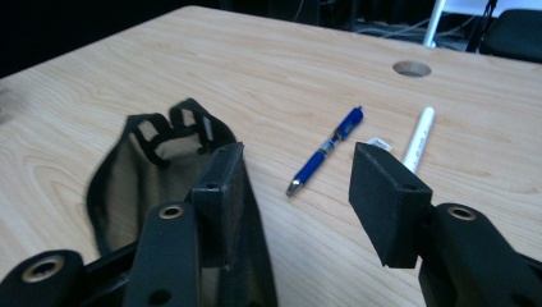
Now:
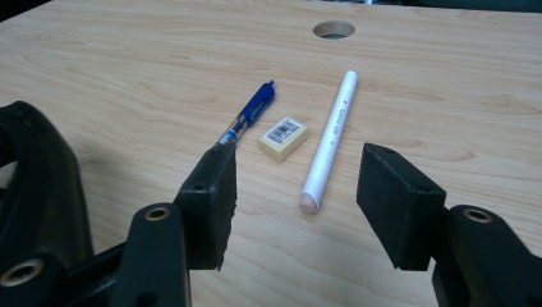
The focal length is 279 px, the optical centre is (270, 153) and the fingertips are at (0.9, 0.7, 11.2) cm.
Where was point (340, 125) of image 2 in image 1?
[421, 150]
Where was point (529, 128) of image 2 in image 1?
out of view
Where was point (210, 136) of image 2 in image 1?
[309, 143]
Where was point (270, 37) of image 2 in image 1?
[355, 69]
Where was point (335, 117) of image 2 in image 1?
[416, 143]
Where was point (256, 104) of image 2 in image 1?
[348, 123]
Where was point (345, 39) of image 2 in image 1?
[422, 78]
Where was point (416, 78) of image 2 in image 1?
[487, 120]
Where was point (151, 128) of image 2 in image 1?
[261, 130]
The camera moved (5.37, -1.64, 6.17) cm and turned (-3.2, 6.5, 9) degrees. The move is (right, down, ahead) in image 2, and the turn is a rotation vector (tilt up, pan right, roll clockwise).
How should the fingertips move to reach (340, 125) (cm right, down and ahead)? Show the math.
Match in image 1: (421, 150)
Lens distortion: small
Corrected for the turn = (421, 150) rotated by (3.2, -6.5, -9) degrees = (380, 115)
Shift in x = 380 - 340 = 40 px
Pixels from centre = 380 - 270 = 110 px
Depth = (focal length * move right - pixels from centre * move ahead) / shift = (279 * 5.37 - 110 * 6.17) / 40 = (1498.23 - 678.7) / 40 = 819.53 / 40 = 20.5 cm
Right of the camera = (x - centre x) * depth / focal length = (340 - 270) * 20.5 / 279 = 5.1 cm
Down from the camera = (y - centre y) * depth / focal length = (125 - 153) * 20.5 / 279 = -2.1 cm
From the fingertips = (right, down, depth) - fingertips = (5.1, -2.1, 20.5) - (0.9, 0.7, 11.2) = (4.2, -2.8, 9.3) cm
Would the fingertips close on that exact spot? no
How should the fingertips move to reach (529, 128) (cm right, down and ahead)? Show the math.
Match in image 1: out of view, so can't triangulate
Depth by eye: about 20.0 cm
Right of the camera: about 18.8 cm
Down from the camera: about -1.8 cm
From the fingertips = (right, down, depth) - fingertips = (18.8, -1.8, 20.0) - (0.9, 0.7, 11.2) = (17.9, -2.5, 8.8) cm
Would the fingertips close on that exact spot? no
